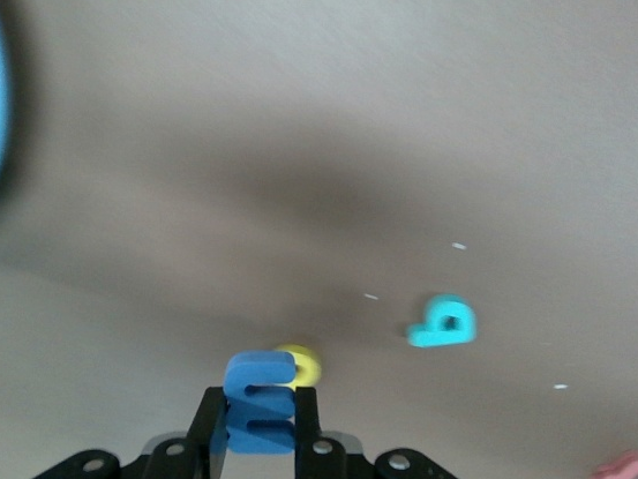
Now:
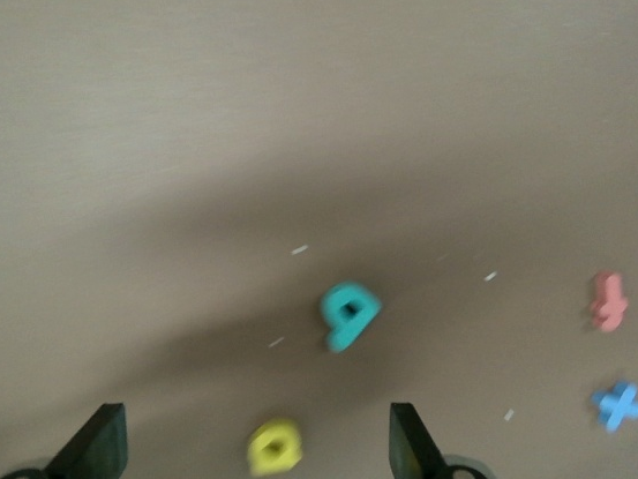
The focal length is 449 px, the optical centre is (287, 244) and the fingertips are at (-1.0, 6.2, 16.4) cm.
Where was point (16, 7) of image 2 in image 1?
out of view
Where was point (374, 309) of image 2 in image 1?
[466, 338]
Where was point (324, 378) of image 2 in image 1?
[378, 352]
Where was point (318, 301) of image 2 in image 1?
[432, 295]
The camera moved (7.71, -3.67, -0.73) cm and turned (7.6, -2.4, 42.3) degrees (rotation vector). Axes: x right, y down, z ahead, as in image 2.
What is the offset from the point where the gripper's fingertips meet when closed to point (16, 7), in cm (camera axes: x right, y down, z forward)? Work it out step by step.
Same point in image 1: out of view, so can't triangulate
Depth by eye ≈ 19.1 cm
Right of the camera ≈ -11.7 cm
Down from the camera ≈ -10.2 cm
Offset = (right, down, depth) - fingertips = (-11.7, -10.2, 19.1) - (-1.0, 6.2, 16.4) = (-10.7, -16.4, 2.7) cm
Between the fingers? no
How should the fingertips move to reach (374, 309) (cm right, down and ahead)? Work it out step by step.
Same point in image 1: (466, 338)
Lens distortion: small
Corrected for the turn = (466, 338) rotated by (-7.6, 2.4, -42.3) degrees = (528, 240)
Disparity in x = 528 - 374 = 154 px
Pixels from centre = 528 - 287 = 241 px
Depth = (focal length × move right - pixels from centre × move ahead) / disparity = (449 × 7.71 - 241 × (-0.73)) / 154 = (3461.79 - (-175.93)) / 154 = 3637.72 / 154 = 23.6 cm
Right of the camera = (x - centre x) × depth / focal length = (374 - 287) × 23.6 / 449 = 4.6 cm
Down from the camera = (y - centre y) × depth / focal length = (309 - 244) × 23.6 / 449 = 3.4 cm
Offset = (right, down, depth) - fingertips = (4.6, 3.4, 23.6) - (-1.0, 6.2, 16.4) = (5.6, -2.8, 7.2) cm
Between the fingers? no
